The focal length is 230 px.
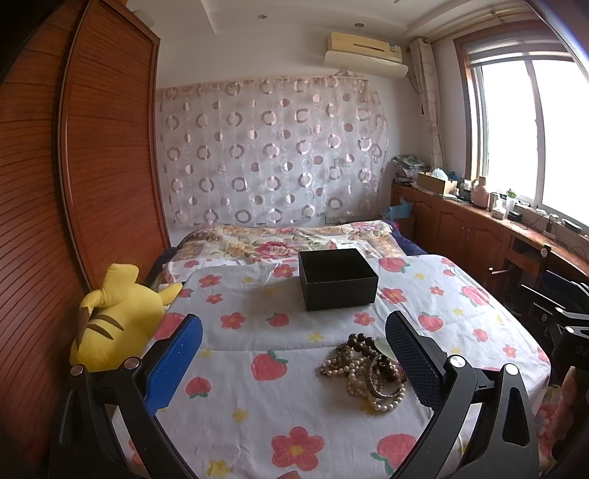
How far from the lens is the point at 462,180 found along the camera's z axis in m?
1.57

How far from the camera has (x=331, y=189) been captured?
2206 millimetres

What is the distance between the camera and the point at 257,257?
3.838ft

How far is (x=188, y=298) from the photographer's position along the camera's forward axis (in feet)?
1.37

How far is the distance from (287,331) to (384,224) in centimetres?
136.9

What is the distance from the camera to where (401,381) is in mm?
231

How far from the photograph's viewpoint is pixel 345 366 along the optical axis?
25.5cm

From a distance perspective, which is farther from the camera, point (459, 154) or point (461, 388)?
point (459, 154)

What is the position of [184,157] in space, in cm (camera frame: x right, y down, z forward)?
(-105.7, -90.9, 187.7)

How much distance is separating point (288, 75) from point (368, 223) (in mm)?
1596

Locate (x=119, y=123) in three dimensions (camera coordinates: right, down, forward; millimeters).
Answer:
(-779, -569, 662)

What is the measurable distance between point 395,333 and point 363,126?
2.35 m

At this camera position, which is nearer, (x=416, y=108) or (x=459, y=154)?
(x=459, y=154)

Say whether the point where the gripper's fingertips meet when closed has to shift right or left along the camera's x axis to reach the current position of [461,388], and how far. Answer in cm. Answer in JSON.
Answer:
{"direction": "right", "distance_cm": 5.3}

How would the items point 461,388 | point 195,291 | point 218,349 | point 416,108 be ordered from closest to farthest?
point 461,388 → point 218,349 → point 195,291 → point 416,108

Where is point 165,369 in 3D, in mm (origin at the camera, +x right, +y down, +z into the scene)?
(-49, 45, 68)

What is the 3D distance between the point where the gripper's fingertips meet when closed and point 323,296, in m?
0.25

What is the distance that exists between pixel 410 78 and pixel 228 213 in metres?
2.56

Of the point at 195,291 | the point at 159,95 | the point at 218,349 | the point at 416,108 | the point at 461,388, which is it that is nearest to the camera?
the point at 461,388

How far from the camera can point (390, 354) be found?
27.9cm

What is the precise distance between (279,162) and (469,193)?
177.9 cm

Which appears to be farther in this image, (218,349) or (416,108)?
(416,108)

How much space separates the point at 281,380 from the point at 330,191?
7.015 feet

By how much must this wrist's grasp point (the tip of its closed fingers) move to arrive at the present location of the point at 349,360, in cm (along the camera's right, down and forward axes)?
(7.3, 10.8, 13.6)

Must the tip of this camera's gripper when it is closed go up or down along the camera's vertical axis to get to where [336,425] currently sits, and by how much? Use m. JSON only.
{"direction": "down", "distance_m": 0.155}

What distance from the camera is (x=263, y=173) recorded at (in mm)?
2065

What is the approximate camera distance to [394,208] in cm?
187.7
